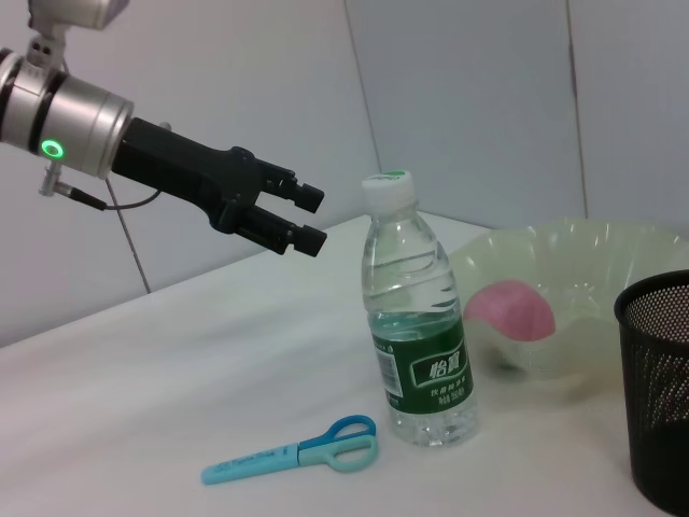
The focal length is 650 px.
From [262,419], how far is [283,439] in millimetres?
38

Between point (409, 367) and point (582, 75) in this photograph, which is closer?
point (409, 367)

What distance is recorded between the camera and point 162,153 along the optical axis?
0.44 m

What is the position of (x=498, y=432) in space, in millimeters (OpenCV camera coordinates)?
(95, 111, 424)

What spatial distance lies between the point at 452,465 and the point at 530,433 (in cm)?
5.5

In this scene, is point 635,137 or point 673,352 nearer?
point 673,352

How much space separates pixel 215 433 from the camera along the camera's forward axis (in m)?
0.50

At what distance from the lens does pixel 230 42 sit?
838mm

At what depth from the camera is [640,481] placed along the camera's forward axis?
348mm

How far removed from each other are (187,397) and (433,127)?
455mm

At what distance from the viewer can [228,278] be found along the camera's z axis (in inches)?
33.04

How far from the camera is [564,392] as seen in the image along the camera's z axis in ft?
1.47

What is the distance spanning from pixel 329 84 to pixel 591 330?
23.98 inches

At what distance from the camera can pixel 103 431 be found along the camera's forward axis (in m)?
0.54

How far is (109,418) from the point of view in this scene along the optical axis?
0.56 meters

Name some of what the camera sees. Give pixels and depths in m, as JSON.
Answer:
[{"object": "bottle", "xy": [415, 324], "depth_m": 0.392}]

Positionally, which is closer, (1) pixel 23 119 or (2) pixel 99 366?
(1) pixel 23 119

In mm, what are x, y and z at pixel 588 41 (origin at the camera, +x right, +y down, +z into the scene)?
(204, -189, 568)
